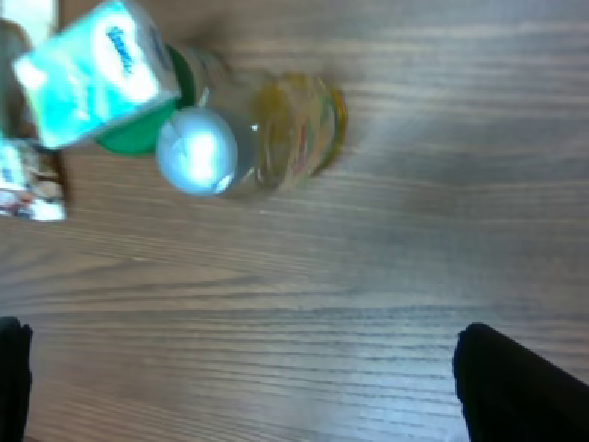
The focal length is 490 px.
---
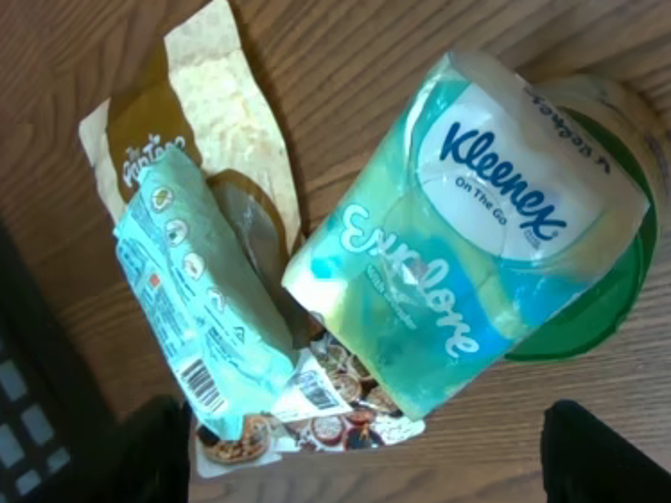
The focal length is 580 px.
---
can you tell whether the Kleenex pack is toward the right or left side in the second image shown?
Right
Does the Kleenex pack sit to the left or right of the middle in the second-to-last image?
Left
